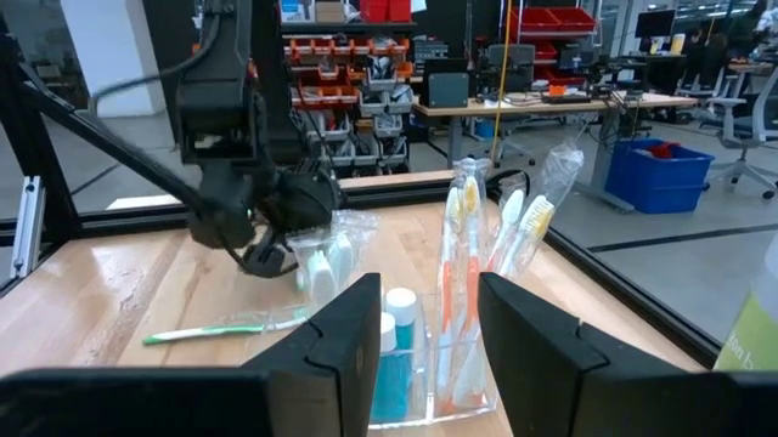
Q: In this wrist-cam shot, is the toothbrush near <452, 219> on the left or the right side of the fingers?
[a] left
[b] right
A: [b]
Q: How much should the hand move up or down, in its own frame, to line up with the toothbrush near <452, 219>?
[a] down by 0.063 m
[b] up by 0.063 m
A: [a]
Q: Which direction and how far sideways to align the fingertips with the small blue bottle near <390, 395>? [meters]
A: left by 0.012 m
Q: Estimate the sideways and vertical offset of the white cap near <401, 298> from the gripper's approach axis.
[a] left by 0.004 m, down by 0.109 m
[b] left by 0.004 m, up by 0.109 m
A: [a]
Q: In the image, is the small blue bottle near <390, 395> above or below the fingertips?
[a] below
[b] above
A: [a]
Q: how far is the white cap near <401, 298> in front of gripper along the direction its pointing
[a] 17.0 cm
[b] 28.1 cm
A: [a]
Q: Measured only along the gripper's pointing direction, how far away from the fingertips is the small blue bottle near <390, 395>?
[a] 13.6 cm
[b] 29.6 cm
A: [a]
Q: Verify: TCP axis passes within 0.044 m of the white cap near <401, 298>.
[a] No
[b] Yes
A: [a]
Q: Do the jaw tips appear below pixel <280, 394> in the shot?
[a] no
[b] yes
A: [a]
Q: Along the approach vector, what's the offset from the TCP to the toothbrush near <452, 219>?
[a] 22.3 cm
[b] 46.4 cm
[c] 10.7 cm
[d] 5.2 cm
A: [a]
